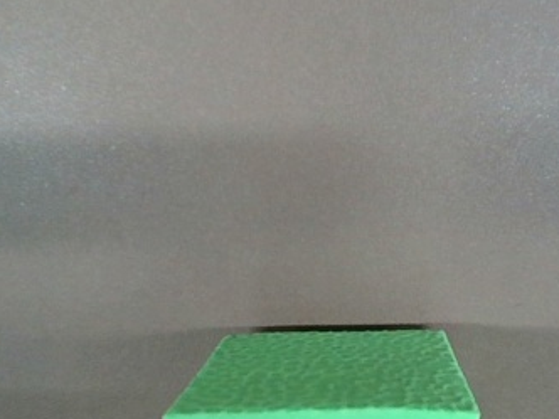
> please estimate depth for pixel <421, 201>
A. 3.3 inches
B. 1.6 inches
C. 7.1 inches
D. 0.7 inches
C.
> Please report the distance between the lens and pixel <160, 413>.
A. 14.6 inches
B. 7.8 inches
B.
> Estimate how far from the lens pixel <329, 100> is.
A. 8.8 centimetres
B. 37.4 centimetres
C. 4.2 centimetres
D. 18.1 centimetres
D.
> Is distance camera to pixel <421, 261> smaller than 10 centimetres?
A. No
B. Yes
A.
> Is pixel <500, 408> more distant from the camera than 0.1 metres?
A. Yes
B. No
A.
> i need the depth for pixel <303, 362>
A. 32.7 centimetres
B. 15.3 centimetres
B.
